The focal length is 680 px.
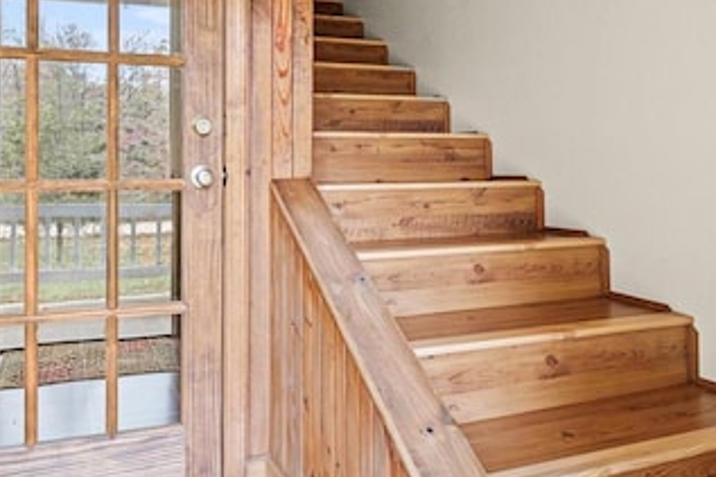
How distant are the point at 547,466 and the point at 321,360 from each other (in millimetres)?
549

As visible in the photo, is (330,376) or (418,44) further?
(418,44)

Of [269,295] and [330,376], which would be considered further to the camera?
[269,295]

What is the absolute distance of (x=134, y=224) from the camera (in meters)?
1.86

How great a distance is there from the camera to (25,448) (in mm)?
1775

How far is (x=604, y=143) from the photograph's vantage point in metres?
2.30

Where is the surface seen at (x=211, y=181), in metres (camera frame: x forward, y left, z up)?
(1.91, 0.42, 0.16)

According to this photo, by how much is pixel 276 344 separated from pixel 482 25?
161 cm

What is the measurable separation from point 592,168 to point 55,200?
1.70 metres

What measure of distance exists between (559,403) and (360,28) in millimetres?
2380

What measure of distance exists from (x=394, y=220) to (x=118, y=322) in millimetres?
906

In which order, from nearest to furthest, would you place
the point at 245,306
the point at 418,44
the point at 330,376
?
the point at 330,376
the point at 245,306
the point at 418,44

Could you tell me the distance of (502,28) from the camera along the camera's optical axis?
2.68m

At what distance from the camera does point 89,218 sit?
180cm

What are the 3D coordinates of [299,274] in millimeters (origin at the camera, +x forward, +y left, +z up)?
(1824, 162, -92)

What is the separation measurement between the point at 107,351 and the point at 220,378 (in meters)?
0.33

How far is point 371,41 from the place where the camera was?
343 centimetres

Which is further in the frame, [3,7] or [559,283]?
[559,283]

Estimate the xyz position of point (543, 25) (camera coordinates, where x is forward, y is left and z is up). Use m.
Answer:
(2.50, -0.67, 0.78)

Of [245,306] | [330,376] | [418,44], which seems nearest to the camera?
[330,376]

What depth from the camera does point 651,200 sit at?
2156mm

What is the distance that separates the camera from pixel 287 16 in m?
1.94

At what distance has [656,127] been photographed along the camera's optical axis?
2.13 metres
